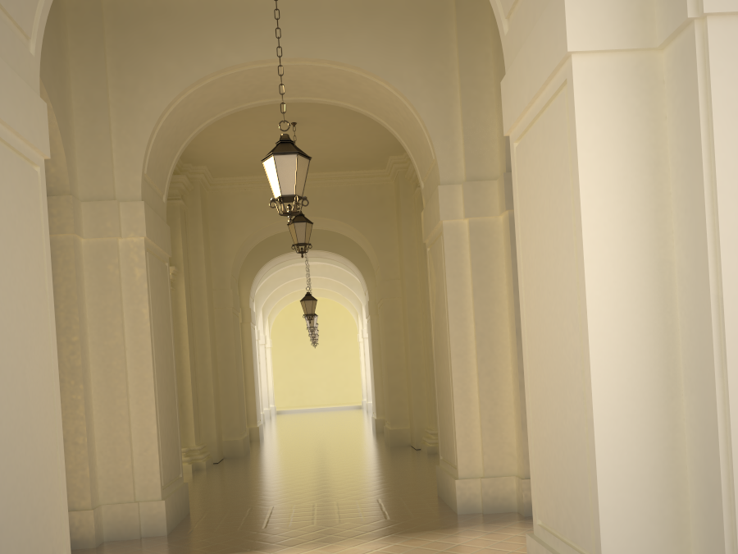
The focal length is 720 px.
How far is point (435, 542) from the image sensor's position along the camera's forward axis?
23.1 feet

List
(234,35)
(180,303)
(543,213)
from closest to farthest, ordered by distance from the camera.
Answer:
(543,213) → (234,35) → (180,303)

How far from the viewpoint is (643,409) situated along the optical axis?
13.9 feet

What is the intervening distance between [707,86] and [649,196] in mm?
641

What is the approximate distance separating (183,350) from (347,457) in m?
4.20

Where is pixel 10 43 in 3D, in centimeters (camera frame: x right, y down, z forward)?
(-248, -159, 520)

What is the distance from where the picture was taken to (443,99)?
9.16 meters

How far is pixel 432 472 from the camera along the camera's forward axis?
1216cm

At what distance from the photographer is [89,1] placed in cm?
894

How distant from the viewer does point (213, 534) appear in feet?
26.4

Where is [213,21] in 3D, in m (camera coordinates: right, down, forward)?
(-1.87, -3.02, 9.11)

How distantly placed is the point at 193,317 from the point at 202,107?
23.1 feet

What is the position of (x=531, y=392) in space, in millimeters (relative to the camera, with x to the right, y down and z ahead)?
(1243, 881, 5443)

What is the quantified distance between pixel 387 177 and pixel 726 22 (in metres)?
13.6

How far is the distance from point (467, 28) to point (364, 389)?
30.2m

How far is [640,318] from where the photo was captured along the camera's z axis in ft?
14.2

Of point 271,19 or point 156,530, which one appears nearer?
point 156,530

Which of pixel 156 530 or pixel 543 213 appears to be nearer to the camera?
pixel 543 213

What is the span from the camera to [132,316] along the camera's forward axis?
8.55m

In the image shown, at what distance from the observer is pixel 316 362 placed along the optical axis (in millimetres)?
43448

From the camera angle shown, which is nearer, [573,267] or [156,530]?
[573,267]

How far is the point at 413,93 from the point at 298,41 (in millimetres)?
1513

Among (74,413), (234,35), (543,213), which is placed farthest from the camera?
(234,35)
